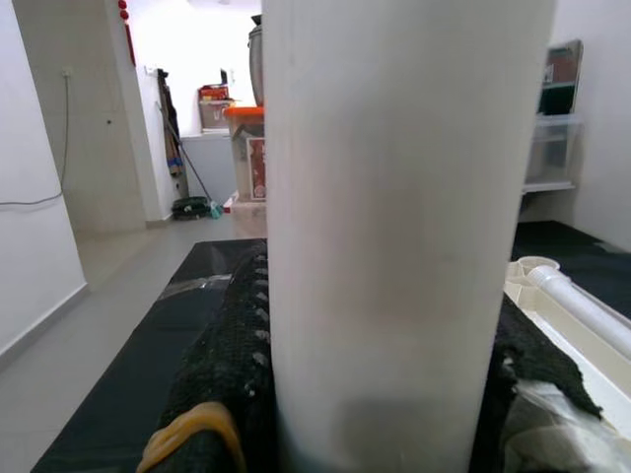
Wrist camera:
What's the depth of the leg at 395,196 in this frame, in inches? 2.2 in
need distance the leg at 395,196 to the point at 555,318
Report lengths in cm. 50.6 cm
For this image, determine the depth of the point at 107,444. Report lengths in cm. 33.2 cm
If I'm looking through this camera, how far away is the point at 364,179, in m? 0.055 m
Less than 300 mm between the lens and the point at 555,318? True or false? false
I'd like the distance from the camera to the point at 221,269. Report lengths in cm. 67.3 cm
